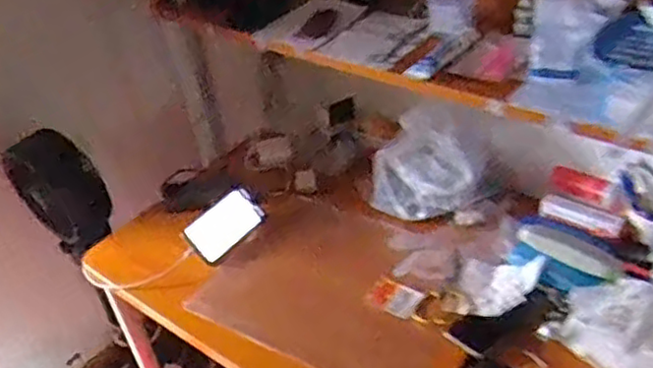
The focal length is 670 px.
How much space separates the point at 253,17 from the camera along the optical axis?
124.0cm

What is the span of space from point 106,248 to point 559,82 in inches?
32.93

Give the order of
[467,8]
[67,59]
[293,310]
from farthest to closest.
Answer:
[67,59]
[293,310]
[467,8]

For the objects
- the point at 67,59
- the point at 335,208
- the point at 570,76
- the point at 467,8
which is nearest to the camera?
the point at 570,76

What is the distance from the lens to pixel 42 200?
4.445 feet

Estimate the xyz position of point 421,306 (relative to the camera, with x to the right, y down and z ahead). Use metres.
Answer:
(0.147, 0.190, 1.048)

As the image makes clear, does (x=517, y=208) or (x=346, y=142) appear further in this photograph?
(x=346, y=142)

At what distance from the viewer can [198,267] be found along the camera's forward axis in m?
1.182

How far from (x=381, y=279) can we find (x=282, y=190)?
29.9 cm

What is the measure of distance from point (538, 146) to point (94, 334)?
120.9 centimetres

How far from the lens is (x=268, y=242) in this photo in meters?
1.239

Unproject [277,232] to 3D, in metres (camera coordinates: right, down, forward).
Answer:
(-0.090, 0.090, 1.251)

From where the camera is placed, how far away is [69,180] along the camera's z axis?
136.1cm

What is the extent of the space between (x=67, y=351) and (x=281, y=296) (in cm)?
83.9

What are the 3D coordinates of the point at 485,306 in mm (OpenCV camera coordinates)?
(243, 187, 1031)

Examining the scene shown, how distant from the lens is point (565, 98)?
0.836 m

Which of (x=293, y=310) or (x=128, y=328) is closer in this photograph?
(x=293, y=310)

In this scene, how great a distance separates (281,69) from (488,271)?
0.663m

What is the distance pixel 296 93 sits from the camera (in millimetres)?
1495

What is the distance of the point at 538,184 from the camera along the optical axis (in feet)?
3.917

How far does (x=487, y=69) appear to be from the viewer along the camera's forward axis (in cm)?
94.4

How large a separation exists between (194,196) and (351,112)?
0.358 metres
